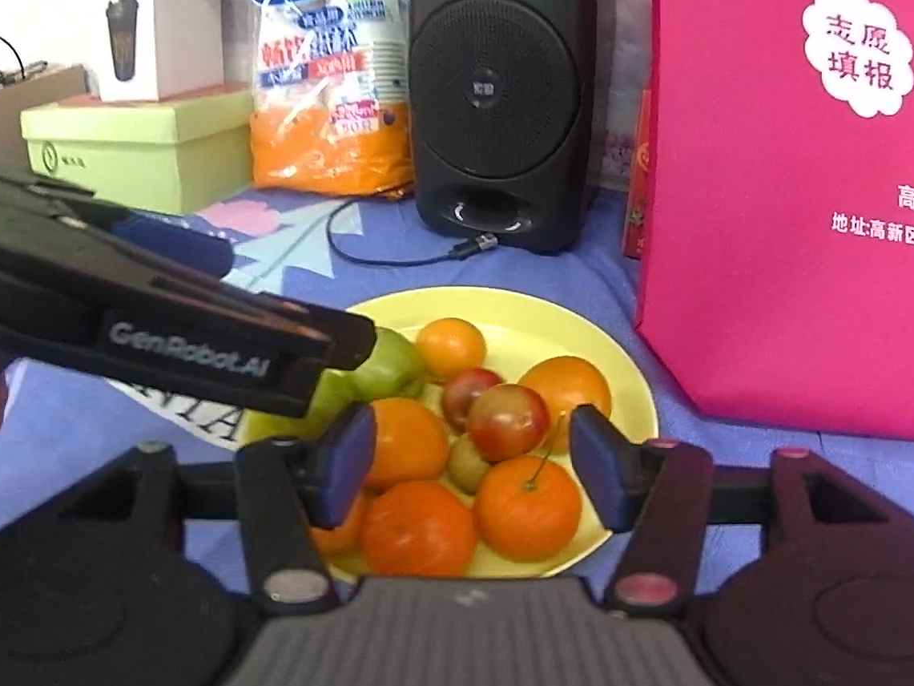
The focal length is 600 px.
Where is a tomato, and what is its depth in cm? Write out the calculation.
Location: (509, 419)
Edge pixels: (472, 440), (542, 401)
Size in the image = √((542 - 472)² + (440 - 401)²) = 80 px
Actual size ≈ 3.1 cm
Distance from the camera = focal length × actual size / size in the image = 600 × 3.1 / 80 = 23.2 cm
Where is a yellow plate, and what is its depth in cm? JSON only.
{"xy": [523, 328], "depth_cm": 32.2}
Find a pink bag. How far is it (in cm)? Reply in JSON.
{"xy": [874, 227], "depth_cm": 23.8}
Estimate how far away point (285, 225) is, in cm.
45.1
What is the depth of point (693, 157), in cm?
25.0
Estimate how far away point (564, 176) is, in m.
0.376
